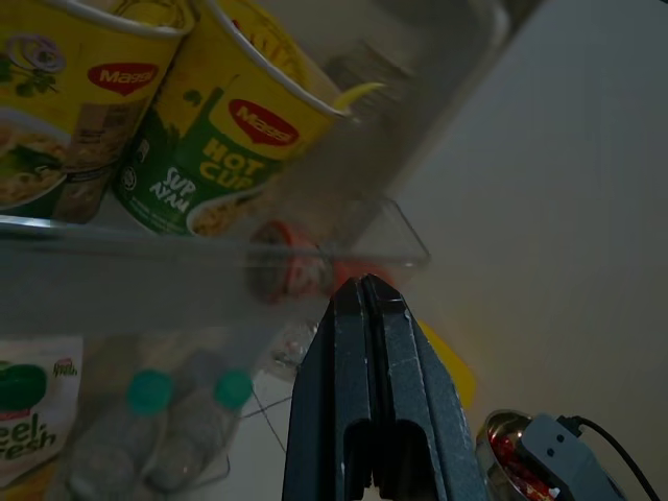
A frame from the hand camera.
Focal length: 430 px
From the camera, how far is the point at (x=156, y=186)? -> Approx. 16.4 cm
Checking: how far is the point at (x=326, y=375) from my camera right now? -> Approx. 7.3 cm
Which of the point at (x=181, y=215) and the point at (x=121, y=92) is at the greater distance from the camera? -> The point at (x=181, y=215)
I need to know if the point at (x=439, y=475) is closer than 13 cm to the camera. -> Yes
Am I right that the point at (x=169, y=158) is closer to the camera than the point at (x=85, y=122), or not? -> No
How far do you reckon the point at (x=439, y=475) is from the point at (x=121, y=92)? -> Approx. 12.7 cm
